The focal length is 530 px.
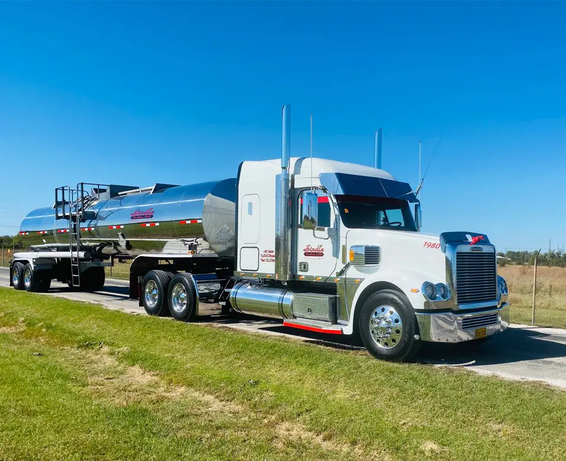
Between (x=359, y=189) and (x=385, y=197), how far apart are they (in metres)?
0.59

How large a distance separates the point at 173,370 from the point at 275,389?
1.69 meters

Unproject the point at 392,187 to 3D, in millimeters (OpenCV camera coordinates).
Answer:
(2048, -800, 9867)

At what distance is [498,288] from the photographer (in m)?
8.69

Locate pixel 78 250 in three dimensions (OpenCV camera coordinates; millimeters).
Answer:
(-6573, 636, 16953)

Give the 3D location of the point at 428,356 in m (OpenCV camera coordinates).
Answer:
(2.33, 2.02, 8.45)

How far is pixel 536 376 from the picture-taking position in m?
7.30

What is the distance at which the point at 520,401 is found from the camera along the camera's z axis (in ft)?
18.8

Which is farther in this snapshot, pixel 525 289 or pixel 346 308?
pixel 525 289

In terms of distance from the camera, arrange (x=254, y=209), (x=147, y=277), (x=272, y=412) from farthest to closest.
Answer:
(x=147, y=277), (x=254, y=209), (x=272, y=412)

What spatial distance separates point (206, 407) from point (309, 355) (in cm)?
229

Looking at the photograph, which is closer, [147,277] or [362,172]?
[362,172]

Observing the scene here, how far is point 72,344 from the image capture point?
360 inches

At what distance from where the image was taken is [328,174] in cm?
926

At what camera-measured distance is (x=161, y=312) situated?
12594 mm

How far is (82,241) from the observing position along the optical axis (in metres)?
17.1

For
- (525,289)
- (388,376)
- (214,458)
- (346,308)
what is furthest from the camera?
(525,289)

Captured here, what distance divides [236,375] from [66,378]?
2192 millimetres

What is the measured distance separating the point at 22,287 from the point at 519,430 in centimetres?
1871

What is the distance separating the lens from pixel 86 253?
16.8m

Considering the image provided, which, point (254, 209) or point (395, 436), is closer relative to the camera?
point (395, 436)

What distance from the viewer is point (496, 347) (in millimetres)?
9445

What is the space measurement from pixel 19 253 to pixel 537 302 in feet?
60.1
